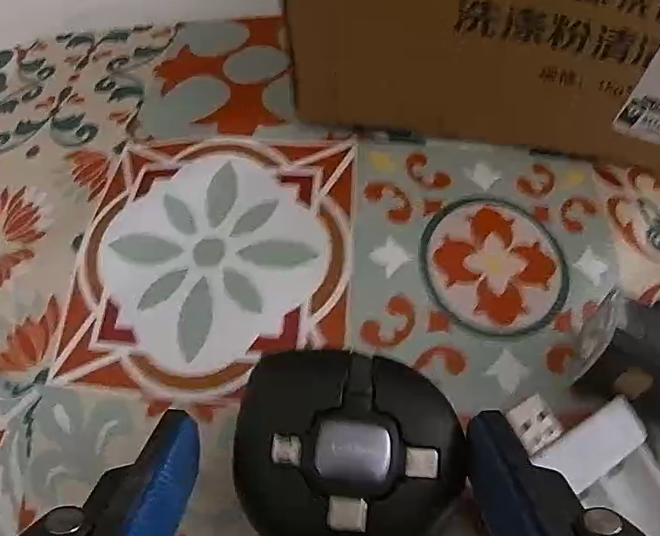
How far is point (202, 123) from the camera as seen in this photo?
201mm

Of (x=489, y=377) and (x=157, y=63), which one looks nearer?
(x=489, y=377)

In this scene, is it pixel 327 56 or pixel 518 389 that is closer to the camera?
pixel 518 389

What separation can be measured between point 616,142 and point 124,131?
196 millimetres

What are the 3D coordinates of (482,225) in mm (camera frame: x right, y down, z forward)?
(51, -15, 172)

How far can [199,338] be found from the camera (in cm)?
15.2

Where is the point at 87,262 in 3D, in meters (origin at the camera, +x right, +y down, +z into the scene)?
(-0.083, -0.003, 0.167)

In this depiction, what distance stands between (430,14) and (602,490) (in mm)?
144

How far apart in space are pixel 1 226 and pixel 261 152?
10.9 cm

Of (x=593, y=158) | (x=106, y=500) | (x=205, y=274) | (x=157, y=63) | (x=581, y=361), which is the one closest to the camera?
(x=106, y=500)

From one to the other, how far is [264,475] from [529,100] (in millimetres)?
145

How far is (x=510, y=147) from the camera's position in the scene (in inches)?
7.51

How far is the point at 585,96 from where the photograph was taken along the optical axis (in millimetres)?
158

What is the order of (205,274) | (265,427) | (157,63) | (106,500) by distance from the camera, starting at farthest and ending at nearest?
(157,63)
(205,274)
(265,427)
(106,500)

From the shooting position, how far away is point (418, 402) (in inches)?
4.57

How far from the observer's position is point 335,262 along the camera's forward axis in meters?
0.17

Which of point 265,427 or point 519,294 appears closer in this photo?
point 265,427

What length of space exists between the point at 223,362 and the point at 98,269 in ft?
0.19

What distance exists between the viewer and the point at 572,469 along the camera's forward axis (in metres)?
0.11

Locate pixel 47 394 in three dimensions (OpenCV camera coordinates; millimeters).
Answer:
(-88, 38, 142)

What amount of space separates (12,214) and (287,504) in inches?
6.18

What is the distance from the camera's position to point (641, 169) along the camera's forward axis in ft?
0.61

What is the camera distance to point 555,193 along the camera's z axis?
0.18 meters
